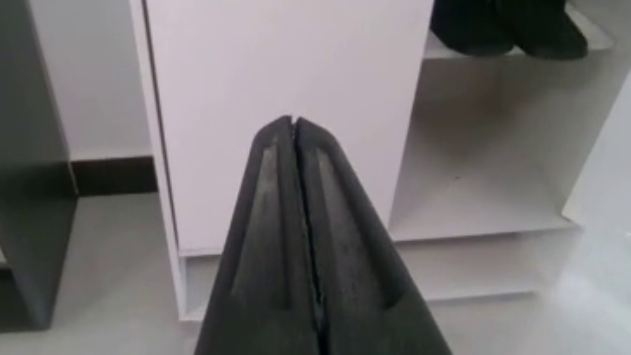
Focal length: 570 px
So how far away from us is the floor at 111,345 in this picture? Tell me briefly.
=> The floor at 111,345 lies at roughly 29.4 inches from the camera.
What distance is the point at 562,120 from the camera at? Tell me briefly.
=> The point at 562,120 lies at roughly 30.5 inches from the camera.
camera to the point at 510,113 distance pls
Tell me briefly.
=> The estimated depth of the point at 510,113 from the camera is 35.8 inches.
Say the depth of the point at 59,16. Tell me briefly.
=> The camera sees the point at 59,16 at a depth of 29.4 inches.
